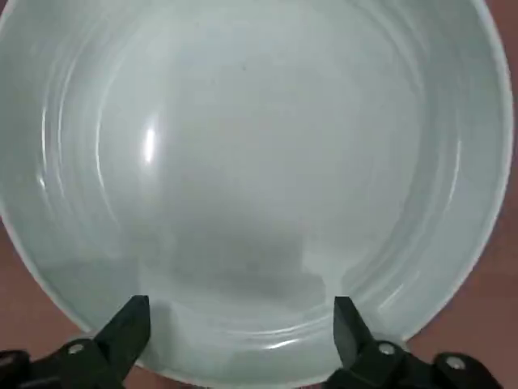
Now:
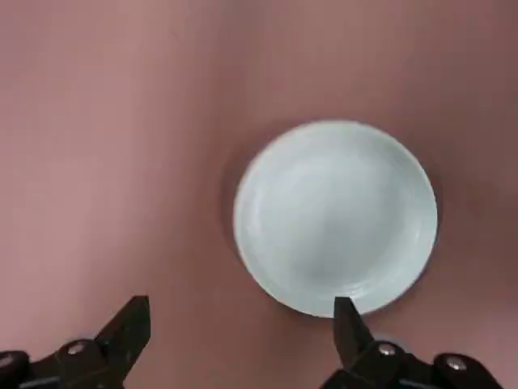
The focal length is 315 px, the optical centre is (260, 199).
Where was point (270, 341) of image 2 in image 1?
out of view
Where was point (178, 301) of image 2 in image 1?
out of view
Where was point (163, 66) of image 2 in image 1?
out of view
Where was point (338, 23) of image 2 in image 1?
out of view
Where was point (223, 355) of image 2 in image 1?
out of view
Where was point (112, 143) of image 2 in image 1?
out of view
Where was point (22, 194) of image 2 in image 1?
out of view
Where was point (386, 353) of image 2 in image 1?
on the gripper
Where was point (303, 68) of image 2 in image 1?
out of view
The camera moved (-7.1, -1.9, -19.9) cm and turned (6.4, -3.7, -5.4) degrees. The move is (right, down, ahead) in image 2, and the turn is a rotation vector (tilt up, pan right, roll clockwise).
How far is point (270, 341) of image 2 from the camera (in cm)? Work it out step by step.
Same point in image 1: out of view, so can't triangulate
Estimated depth ≈ 36.8 cm
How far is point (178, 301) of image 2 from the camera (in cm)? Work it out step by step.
Same point in image 1: out of view, so can't triangulate
Estimated depth ≈ 37.5 cm
